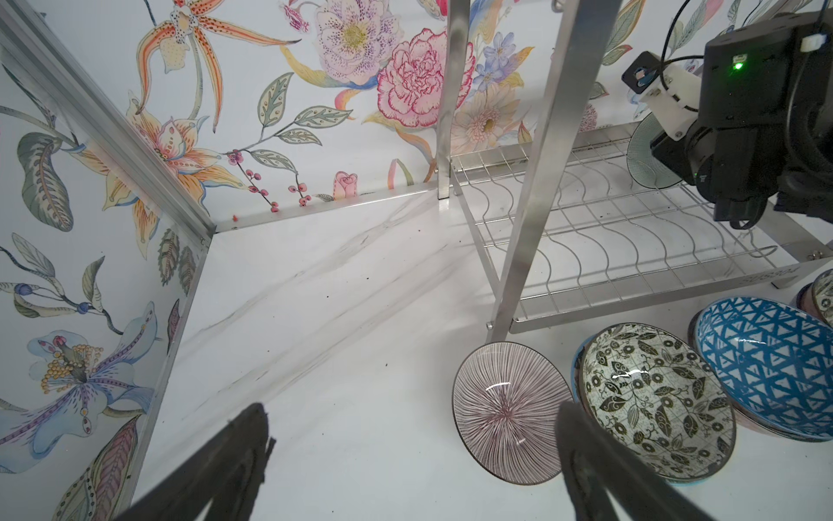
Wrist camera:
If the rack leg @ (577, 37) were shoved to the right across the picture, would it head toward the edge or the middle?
The edge.

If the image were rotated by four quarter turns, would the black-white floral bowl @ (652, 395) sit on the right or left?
Right.

